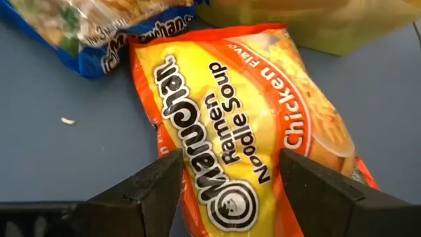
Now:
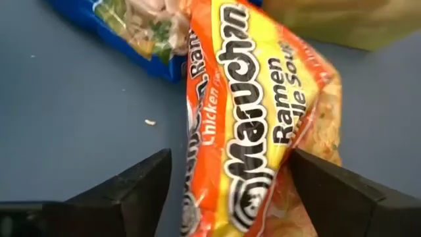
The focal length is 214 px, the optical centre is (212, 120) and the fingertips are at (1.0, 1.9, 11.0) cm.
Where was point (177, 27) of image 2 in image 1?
[88, 15]
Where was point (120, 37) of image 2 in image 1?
[29, 24]
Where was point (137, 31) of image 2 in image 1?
[46, 20]
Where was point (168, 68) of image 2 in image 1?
[77, 63]
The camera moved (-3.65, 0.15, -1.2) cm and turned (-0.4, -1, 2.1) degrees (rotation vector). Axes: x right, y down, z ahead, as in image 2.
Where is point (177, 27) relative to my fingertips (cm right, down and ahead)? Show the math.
Same point in image 1: (88, 15)
Lens distortion: small
Without the rotation = (88, 15) rotated by (0.4, 1, -2.1) degrees = (89, 19)
Disparity in x = 89 - 177 = -88 px
Pixels from centre = 89 - 212 = -123 px
Depth = (focal length * move right - pixels from centre * move ahead) / disparity = (214 * (-3.65) - (-123) * (-1.2)) / (-88) = (-781.1 - 147.6) / (-88) = -928.7 / (-88) = 10.6 cm
Right of the camera = (x - centre x) * depth / focal length = (177 - 212) * 10.6 / 214 = -1.7 cm
Down from the camera = (y - centre y) * depth / focal length = (27 - 120) * 10.6 / 214 = -4.6 cm
Offset = (right, down, depth) - fingertips = (-1.7, -4.6, 10.6) - (1.0, 1.9, 11.0) = (-2.7, -6.5, -0.4) cm
Between the fingers? no
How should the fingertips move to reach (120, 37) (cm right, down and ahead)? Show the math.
Same point in image 1: (29, 24)
Lens distortion: small
Without the rotation = (29, 24) rotated by (0.4, 1, -2.1) degrees = (31, 30)
Disparity in x = 31 - 120 = -89 px
Pixels from centre = 31 - 212 = -181 px
Depth = (focal length * move right - pixels from centre * move ahead) / disparity = (214 * (-3.65) - (-181) * (-1.2)) / (-89) = (-781.1 - 217.2) / (-89) = -998.3 / (-89) = 11.2 cm
Right of the camera = (x - centre x) * depth / focal length = (120 - 212) * 11.2 / 214 = -4.8 cm
Down from the camera = (y - centre y) * depth / focal length = (37 - 120) * 11.2 / 214 = -4.3 cm
Offset = (right, down, depth) - fingertips = (-4.8, -4.3, 11.2) - (1.0, 1.9, 11.0) = (-5.8, -6.2, 0.2) cm
Between the fingers? no
